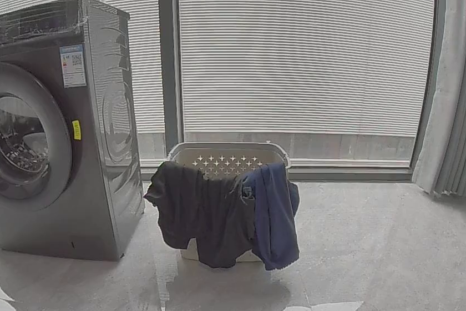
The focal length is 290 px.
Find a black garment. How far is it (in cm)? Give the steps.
Location: (198, 206)
Edges: (155, 207), (254, 227)
Apparent size = sqrt((254 - 155)^2 + (227 - 207)^2) = 101 px
True size: about 28.4 cm
Depth = focal length * true size / apparent size = 290 * 28.4 / 101 = 81.5 cm
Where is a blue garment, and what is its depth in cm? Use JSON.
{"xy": [276, 197], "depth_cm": 78.7}
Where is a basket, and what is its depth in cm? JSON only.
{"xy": [217, 159], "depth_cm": 105.4}
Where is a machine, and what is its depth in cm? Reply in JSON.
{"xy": [36, 81], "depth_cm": 67.4}
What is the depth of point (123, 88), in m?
0.974
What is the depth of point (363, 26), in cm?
126.7
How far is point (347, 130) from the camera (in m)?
1.515
